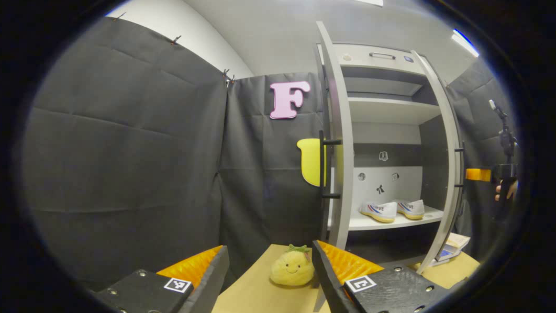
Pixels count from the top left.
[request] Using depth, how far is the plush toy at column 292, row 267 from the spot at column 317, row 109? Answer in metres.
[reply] approx. 1.110 m
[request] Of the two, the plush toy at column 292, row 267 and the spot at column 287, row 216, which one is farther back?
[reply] the spot at column 287, row 216
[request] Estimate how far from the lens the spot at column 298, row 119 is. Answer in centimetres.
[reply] approx. 116.0 cm
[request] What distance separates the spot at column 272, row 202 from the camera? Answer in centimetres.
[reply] approx. 109.6 cm
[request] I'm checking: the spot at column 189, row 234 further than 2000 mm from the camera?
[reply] no
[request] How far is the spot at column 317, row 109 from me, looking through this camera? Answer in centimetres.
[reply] approx. 114.4 cm
